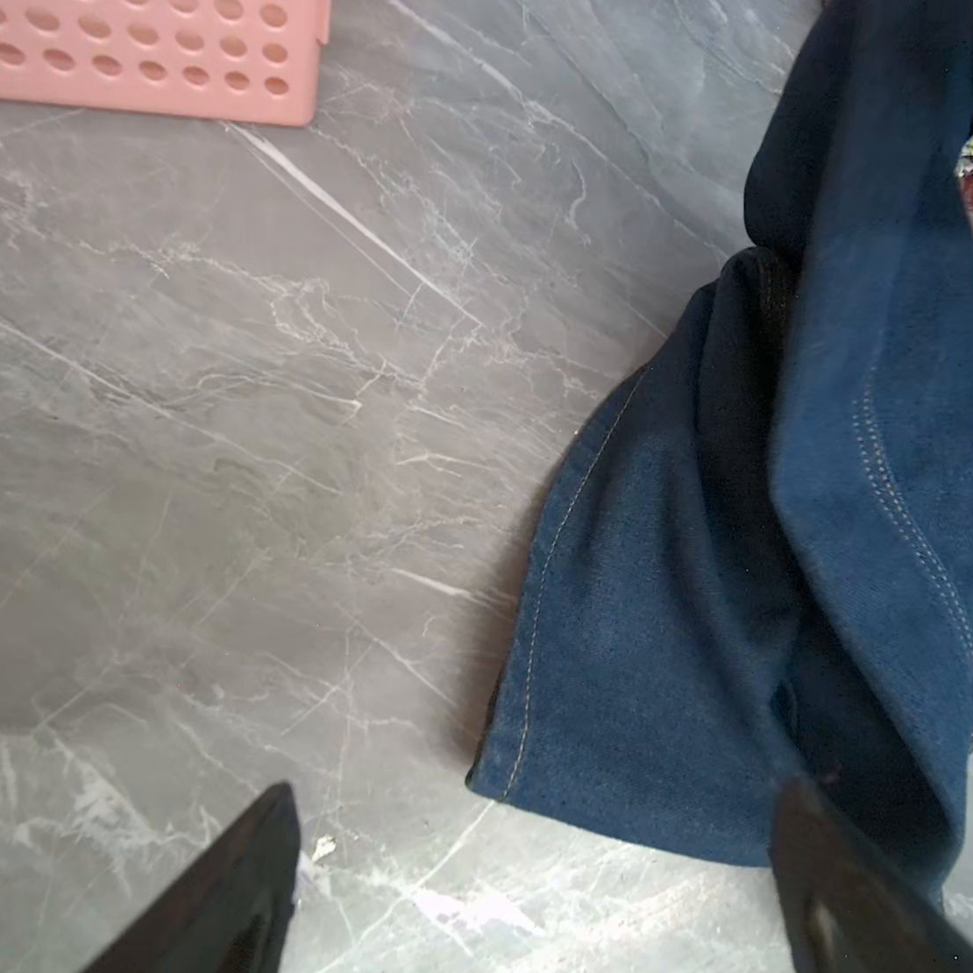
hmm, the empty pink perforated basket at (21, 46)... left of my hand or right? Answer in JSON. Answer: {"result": "left"}
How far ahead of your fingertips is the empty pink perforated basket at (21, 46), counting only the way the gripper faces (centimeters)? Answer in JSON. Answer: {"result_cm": 19.3}
